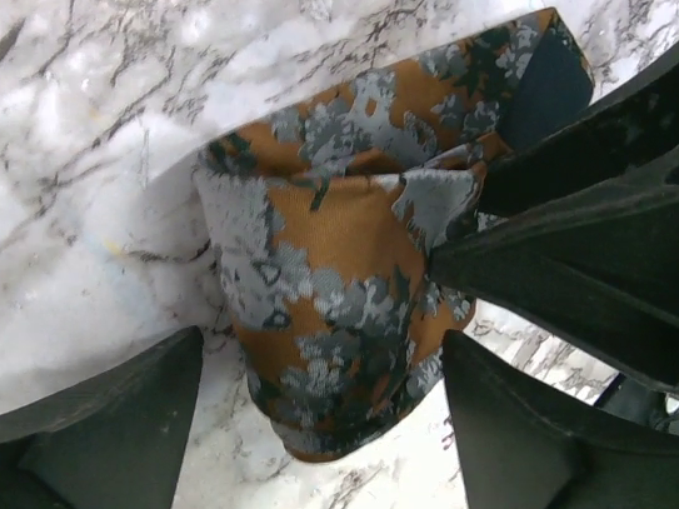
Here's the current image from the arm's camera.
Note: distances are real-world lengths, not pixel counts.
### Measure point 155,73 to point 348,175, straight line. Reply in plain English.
About 62 mm, straight-line.

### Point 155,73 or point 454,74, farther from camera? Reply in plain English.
I think point 454,74.

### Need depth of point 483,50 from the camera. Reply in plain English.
Maybe 182 mm.

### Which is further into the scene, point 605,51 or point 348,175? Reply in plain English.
point 605,51

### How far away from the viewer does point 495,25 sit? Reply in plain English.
I'd say 189 mm.

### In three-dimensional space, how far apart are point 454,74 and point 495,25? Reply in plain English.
Approximately 31 mm.

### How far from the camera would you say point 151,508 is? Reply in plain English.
Depth: 106 mm.

